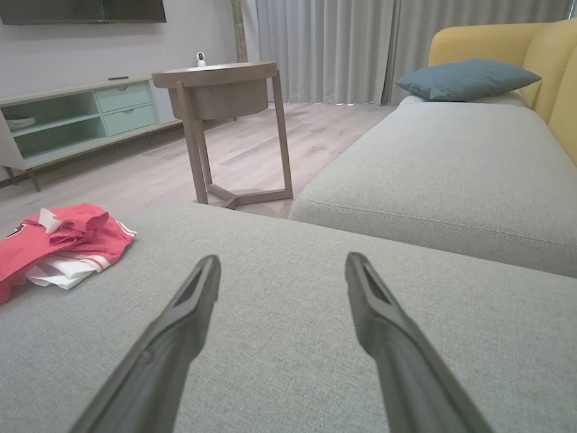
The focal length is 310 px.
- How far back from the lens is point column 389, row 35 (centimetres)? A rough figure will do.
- I'd estimate 331 centimetres.
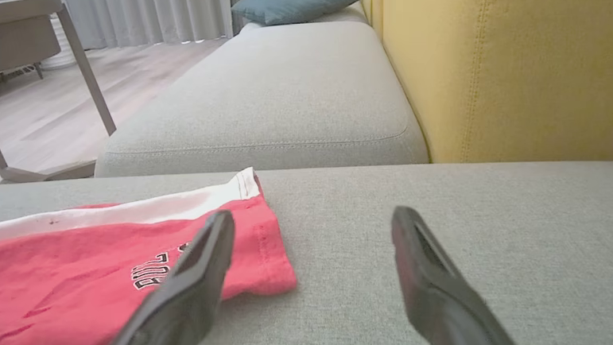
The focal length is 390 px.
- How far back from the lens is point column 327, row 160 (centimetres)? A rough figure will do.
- I'd estimate 60 centimetres.
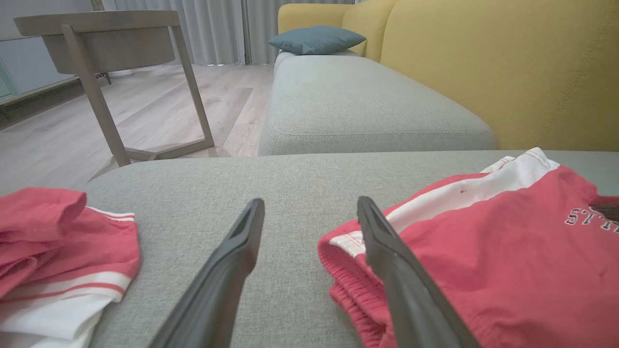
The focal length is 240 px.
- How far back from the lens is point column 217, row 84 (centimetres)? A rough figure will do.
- I'd estimate 231 centimetres.
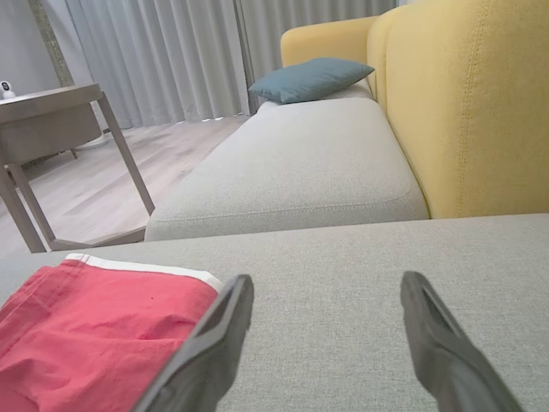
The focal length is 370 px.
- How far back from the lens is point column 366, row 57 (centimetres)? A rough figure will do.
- I'd estimate 258 centimetres.
